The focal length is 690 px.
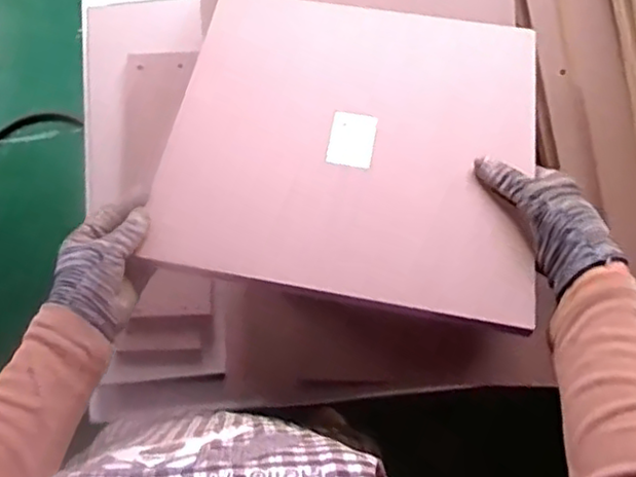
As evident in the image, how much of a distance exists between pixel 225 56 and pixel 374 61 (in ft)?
0.528

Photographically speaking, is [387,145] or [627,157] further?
[627,157]

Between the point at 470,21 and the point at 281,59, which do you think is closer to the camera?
the point at 281,59

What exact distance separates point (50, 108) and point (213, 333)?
42.92 inches

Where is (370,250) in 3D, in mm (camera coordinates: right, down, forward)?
(45, 9, 607)

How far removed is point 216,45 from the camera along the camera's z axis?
0.731 meters

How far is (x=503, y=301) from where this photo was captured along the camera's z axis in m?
0.587

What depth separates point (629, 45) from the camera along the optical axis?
0.788 metres

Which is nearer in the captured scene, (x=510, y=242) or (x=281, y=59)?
(x=510, y=242)

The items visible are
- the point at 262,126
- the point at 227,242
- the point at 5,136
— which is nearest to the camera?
the point at 227,242

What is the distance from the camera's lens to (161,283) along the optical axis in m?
0.965

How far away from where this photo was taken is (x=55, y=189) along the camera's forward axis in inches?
67.24

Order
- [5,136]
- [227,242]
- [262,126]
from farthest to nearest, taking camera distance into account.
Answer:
[5,136]
[262,126]
[227,242]

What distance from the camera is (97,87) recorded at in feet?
3.533

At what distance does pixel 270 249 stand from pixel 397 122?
20.1 centimetres

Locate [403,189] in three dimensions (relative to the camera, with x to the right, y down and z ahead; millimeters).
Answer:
(79, -46, 651)

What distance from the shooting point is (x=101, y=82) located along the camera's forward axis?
1076 mm

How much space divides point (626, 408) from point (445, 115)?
1.069 feet

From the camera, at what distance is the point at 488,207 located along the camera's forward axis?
0.642 m

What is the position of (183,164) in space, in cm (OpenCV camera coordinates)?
(-12.9, -7.1, 65.4)

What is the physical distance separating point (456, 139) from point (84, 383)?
1.357 ft

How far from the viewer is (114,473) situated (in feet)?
1.224

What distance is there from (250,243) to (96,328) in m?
0.148
